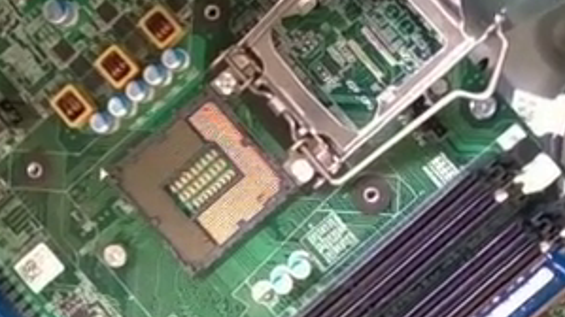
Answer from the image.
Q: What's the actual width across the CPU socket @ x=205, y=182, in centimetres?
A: Roughly 3.9 cm.
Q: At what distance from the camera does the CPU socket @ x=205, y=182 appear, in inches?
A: Roughly 9.2 in.
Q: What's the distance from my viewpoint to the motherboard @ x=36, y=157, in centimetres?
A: Somewhere near 23.7 cm.
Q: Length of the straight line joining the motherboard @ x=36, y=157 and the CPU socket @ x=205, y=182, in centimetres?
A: approx 5.4 cm
